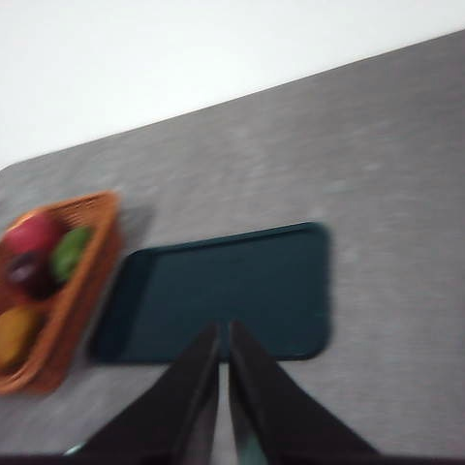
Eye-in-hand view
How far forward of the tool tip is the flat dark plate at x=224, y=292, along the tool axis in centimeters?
30.6
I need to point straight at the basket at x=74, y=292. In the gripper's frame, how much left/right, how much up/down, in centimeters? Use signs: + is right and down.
-16.0, 16.0
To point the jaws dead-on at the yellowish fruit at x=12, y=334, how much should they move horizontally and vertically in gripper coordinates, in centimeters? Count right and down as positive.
-22.8, 20.5
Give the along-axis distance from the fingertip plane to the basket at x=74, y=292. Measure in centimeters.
31.3
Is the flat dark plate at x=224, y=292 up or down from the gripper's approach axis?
down
